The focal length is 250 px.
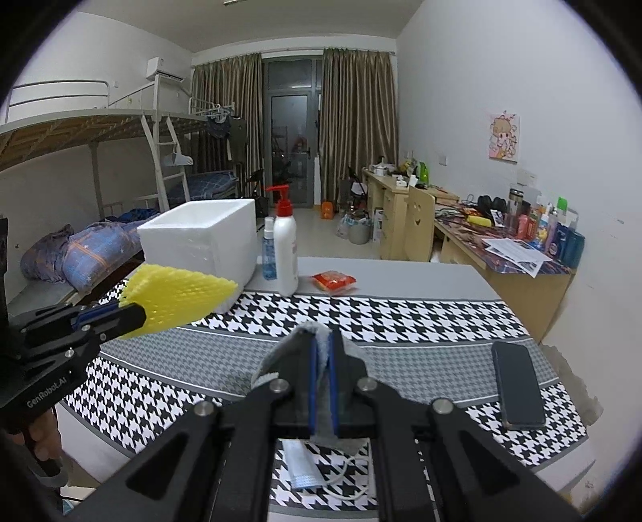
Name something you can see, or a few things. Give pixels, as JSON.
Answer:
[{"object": "grey sock", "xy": [321, 341]}]

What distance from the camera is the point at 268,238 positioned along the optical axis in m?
0.478

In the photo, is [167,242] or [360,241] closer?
[167,242]

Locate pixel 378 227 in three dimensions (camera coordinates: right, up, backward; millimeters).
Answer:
(623, 496, -2606)

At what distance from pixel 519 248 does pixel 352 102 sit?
11.213ft

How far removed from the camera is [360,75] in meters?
2.824

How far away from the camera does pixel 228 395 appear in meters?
0.261

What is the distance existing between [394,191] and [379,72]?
2.714 m

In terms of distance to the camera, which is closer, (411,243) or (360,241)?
(411,243)

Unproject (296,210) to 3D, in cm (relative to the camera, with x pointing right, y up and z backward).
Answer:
(-40.9, 102.8, -391.0)

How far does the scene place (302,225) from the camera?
10.585ft

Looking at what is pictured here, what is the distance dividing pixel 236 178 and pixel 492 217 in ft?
11.415

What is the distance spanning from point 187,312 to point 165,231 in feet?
0.782

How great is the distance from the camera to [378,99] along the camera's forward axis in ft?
9.883

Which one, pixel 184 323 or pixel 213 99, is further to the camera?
pixel 213 99

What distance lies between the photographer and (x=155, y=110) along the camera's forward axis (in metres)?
1.331

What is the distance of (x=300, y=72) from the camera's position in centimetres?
297.1

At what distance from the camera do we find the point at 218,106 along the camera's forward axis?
8.268 ft
